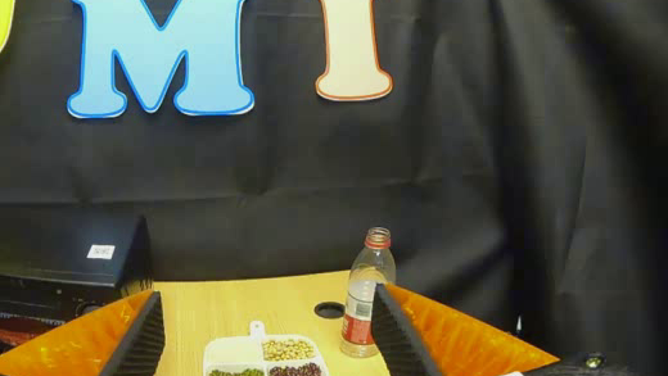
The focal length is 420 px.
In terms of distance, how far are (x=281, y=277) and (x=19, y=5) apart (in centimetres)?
73.5

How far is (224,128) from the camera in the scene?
0.696 meters

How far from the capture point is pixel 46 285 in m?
0.311

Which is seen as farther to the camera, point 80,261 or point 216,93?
point 216,93

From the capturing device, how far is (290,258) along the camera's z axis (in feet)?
2.544

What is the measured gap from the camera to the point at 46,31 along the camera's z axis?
1.787 ft

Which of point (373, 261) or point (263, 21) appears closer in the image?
point (373, 261)

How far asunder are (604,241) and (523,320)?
272 mm

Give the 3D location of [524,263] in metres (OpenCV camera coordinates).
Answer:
(0.418, 0.198, 0.825)

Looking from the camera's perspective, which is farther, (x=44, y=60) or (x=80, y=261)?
(x=44, y=60)

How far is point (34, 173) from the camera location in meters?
0.586

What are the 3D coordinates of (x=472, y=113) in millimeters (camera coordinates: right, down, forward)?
(302, -169, 844)

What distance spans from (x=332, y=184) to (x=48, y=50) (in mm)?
597

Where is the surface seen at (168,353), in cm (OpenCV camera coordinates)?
(-19.2, 24.5, 45.4)

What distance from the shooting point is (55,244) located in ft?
1.256

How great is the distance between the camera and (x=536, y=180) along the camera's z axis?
30.57 inches

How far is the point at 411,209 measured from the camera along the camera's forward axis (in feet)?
2.817

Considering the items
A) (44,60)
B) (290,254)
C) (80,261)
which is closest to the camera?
(80,261)

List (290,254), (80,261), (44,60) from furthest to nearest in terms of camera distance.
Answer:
(290,254) → (44,60) → (80,261)

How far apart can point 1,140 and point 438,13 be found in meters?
0.937

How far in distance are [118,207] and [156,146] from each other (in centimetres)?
14.0

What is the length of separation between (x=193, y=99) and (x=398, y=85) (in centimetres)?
40.6

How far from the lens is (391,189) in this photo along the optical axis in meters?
0.837
